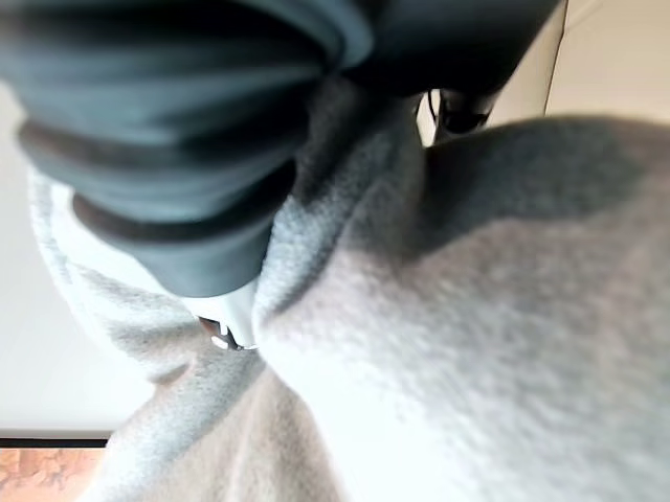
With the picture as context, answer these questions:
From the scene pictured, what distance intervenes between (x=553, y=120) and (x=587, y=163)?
0.012 m

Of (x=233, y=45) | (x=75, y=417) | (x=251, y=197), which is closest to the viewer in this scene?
(x=233, y=45)

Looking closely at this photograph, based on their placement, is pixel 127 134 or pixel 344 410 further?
pixel 344 410

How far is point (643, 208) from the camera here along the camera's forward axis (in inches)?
2.25

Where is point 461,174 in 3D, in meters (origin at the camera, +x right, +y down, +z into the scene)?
(0.033, -0.022, 0.078)

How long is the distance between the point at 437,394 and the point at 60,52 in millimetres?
75

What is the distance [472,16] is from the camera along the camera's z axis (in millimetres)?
56

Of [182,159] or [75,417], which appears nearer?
[182,159]

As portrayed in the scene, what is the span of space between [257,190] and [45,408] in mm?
869

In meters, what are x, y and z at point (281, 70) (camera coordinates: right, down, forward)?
(-0.005, -0.028, 0.047)

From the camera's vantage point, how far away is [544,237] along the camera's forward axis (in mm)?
63

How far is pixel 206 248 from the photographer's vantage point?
0.202 ft

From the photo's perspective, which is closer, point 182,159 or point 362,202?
point 182,159

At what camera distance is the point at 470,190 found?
7.5 centimetres

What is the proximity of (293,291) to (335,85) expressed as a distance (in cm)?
4.6

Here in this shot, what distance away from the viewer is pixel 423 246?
7.4 centimetres

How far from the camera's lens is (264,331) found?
83mm

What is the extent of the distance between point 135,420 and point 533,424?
0.411ft

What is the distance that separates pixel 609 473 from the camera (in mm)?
50

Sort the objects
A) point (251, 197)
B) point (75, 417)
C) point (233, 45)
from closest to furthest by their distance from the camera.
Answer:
point (233, 45), point (251, 197), point (75, 417)

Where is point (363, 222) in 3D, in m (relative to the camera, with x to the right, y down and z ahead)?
(0.010, -0.010, 0.075)

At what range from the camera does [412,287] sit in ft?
0.227
